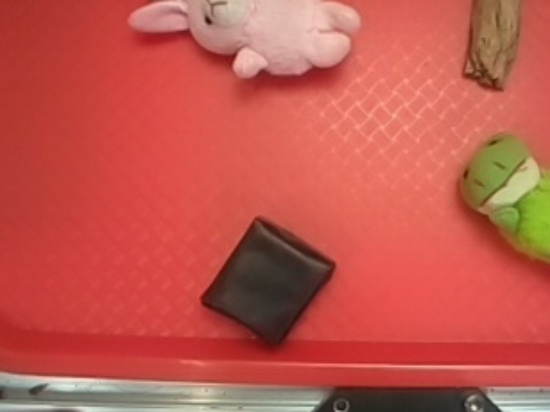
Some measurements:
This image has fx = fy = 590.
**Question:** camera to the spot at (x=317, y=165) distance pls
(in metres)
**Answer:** 0.306 meters.

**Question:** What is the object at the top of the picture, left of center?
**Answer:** A pink plush bunny

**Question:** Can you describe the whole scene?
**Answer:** Several objects are spread out on a red tray with a woven-looking texture. There is a pink stuffed bunny, a brown piece that looks like wood, a green plush animal and a dark, leathery square item. A metallic strip with a dark part runs along the bottom edge of the view.

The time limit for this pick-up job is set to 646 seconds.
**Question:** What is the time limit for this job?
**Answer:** The time limit is 646 seconds.

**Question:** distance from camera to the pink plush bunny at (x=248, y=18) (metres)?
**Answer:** 0.297 meters.

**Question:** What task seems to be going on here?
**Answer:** The robot seems to be getting ready to pick up one of the objects lying on the tray.

